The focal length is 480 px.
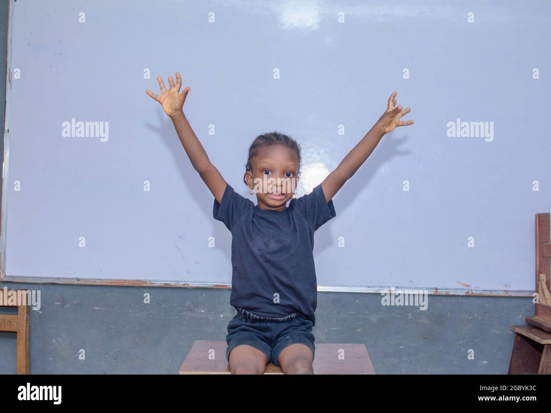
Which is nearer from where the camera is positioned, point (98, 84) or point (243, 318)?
point (243, 318)

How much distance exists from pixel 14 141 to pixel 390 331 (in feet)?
7.16

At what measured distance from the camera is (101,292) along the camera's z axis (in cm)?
249

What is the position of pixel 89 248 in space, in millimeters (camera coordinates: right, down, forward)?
(-958, 217, 2480)

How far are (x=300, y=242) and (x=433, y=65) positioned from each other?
124 cm

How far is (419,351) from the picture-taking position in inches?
95.0

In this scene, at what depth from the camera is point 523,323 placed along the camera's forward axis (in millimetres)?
2381

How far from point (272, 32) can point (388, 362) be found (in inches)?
69.7

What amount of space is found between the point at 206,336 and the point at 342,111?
1.34 meters

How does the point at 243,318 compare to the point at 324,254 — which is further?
the point at 324,254

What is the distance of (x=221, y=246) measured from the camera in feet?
8.01

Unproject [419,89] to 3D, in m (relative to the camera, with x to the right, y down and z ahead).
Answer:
(0.72, -0.59, 2.41)

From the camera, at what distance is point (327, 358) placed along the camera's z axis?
6.16 feet

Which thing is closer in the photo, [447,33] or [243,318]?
[243,318]

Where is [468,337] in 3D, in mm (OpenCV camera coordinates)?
(969, 658, 2405)

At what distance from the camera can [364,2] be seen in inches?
95.3

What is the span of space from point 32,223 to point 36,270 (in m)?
0.24

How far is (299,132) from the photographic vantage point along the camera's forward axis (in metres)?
2.43

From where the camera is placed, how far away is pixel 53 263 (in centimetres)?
249

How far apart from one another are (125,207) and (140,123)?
439 millimetres

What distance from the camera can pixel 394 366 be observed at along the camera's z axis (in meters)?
2.41
